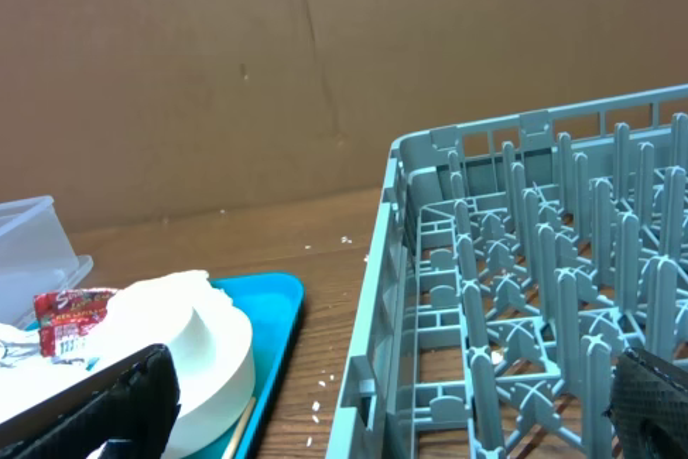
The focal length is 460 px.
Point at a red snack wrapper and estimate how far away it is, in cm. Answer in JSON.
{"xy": [72, 310], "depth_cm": 42.0}
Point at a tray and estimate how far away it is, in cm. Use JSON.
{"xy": [266, 294], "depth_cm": 45.8}
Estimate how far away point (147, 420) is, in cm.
8.5
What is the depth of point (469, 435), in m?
0.261
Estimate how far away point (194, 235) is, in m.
0.644
